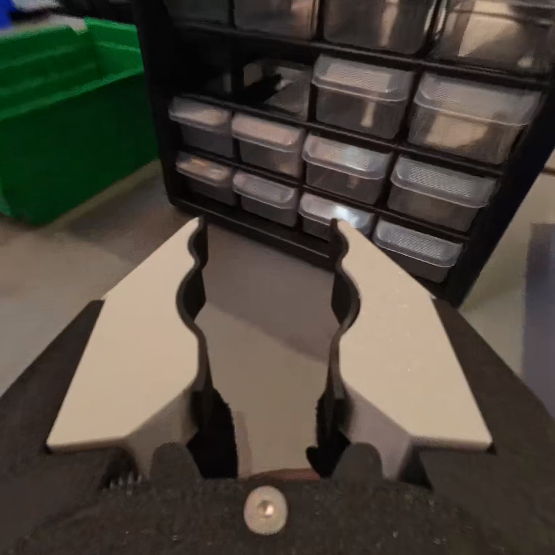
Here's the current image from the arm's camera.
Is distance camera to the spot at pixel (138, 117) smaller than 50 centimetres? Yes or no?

yes

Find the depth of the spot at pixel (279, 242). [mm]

301 millimetres

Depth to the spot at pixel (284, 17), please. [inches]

7.9 inches

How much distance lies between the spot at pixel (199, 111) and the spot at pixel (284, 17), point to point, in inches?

3.7 inches

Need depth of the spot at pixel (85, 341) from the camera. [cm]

8.1 centimetres

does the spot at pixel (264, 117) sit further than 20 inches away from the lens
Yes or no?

no

